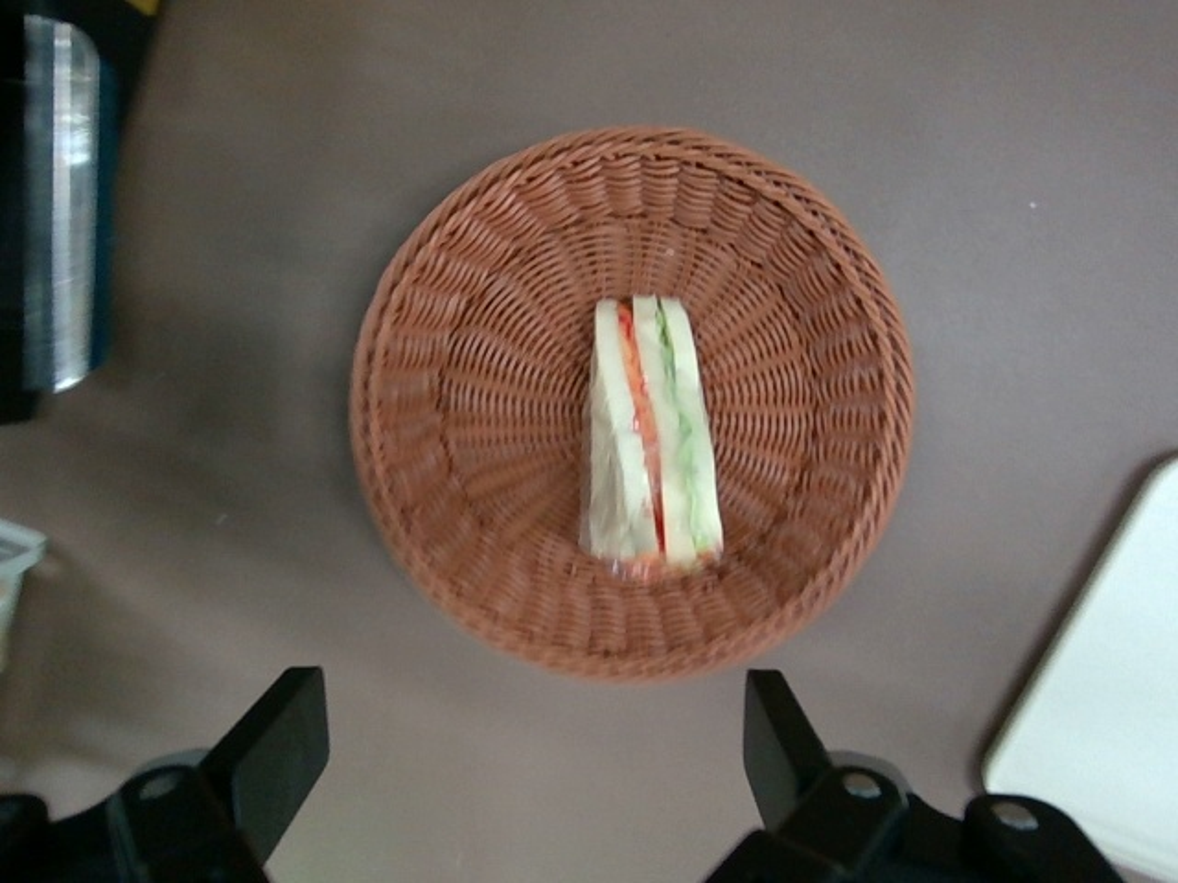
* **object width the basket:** 0.290m
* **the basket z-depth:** 0.413m
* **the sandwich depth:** 0.338m
